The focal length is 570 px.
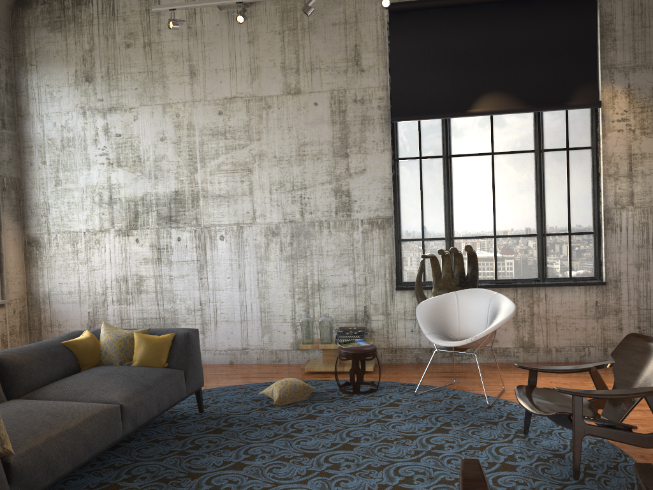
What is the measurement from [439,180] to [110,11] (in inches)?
195

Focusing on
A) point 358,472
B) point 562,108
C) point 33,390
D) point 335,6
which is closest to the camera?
point 358,472

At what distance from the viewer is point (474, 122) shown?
279 inches

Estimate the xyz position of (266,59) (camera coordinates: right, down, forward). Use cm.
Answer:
(-77, -265, 733)

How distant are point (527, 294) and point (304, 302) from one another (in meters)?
2.80

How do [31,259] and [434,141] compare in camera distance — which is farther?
[31,259]

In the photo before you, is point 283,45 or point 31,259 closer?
point 283,45

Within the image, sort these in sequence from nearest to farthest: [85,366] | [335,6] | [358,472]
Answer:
[358,472], [85,366], [335,6]

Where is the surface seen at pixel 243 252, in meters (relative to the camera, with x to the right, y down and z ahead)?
(-1.09, -0.14, 7.48)

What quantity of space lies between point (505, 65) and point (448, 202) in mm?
1778

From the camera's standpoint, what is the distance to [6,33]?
7.76 metres

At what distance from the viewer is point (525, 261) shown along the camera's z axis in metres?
7.05

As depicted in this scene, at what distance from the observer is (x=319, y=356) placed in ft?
24.2

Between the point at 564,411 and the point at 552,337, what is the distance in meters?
3.16

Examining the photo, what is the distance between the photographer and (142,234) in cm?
769

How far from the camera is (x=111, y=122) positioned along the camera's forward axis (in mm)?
7686

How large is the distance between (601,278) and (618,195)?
1014mm

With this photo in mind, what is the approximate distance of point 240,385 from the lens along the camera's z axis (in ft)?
21.0

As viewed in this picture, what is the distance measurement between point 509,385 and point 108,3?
7030 millimetres

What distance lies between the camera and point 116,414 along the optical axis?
3.87m

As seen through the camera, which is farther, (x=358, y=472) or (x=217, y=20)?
(x=217, y=20)

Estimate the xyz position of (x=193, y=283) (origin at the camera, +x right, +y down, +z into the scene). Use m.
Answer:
(-1.79, 0.27, 7.60)

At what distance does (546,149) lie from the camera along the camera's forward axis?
6.95 meters
